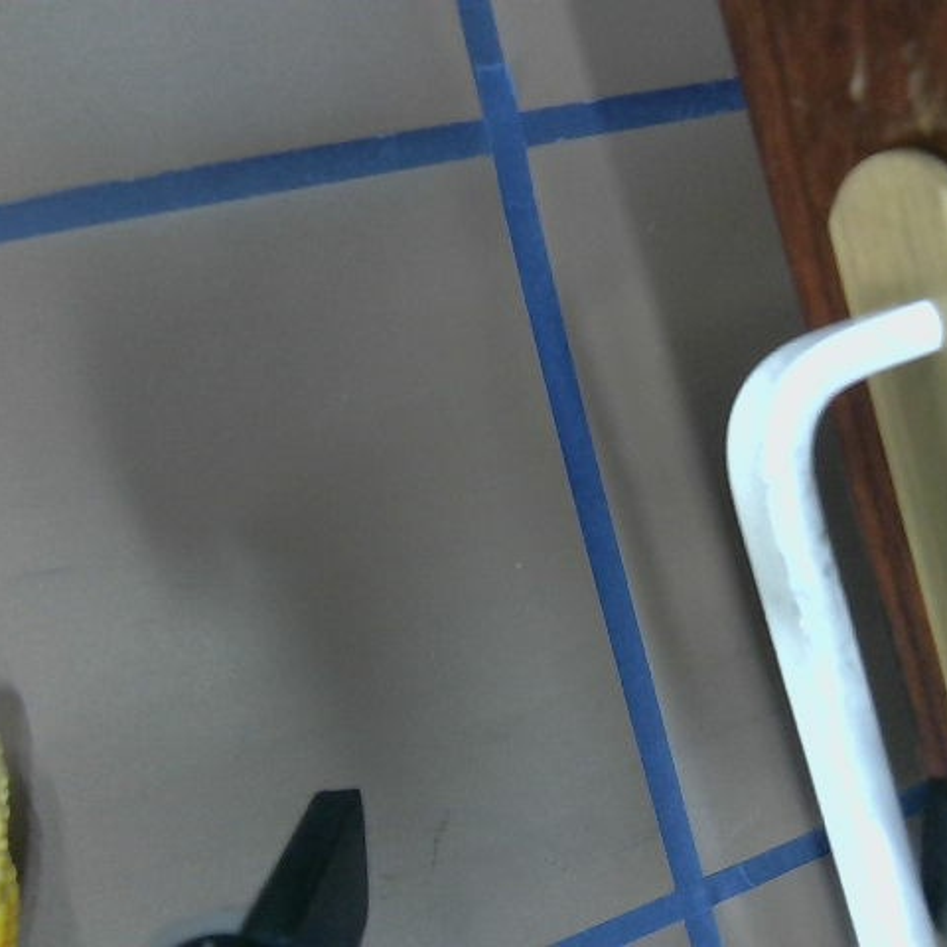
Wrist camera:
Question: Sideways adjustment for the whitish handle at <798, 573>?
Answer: right by 0.020 meters

